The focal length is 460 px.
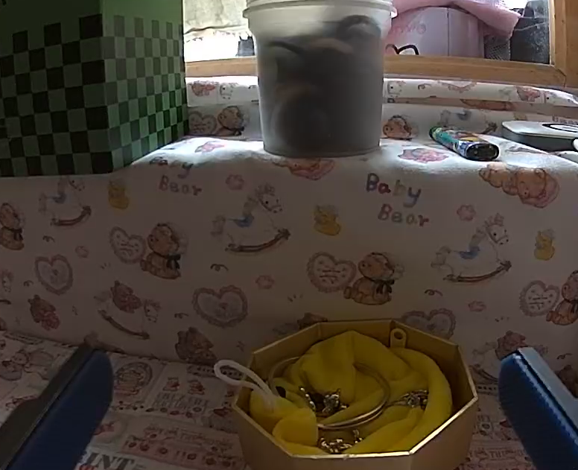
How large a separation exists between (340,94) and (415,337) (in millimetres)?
150

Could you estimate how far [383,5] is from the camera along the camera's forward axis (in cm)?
24.0

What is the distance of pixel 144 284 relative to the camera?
0.965 feet

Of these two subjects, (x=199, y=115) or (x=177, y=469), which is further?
(x=199, y=115)

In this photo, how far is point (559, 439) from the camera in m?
0.072

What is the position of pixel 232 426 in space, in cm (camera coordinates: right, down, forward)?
(-3.4, 11.2, 25.0)

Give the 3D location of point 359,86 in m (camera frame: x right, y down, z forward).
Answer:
(0.041, -0.087, 0.256)

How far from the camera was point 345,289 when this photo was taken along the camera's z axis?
0.274 m

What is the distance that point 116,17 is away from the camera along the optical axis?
0.230m

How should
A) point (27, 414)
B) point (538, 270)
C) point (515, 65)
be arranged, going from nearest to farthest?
1. point (27, 414)
2. point (538, 270)
3. point (515, 65)

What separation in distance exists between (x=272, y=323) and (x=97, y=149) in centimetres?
15.2

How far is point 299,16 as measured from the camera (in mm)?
238

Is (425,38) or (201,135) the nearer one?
(201,135)

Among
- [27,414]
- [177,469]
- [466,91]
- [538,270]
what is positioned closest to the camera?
[27,414]

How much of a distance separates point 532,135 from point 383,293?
0.142 meters

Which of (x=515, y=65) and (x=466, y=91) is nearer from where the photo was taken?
(x=466, y=91)

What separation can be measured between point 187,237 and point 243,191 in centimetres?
4.7

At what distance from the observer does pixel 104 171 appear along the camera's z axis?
249 millimetres

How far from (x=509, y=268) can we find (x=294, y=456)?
0.161 meters

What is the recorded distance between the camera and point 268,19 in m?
0.244

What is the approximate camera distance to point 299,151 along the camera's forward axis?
267 mm

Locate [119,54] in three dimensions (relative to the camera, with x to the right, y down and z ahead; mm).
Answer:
(-100, -104, 240)
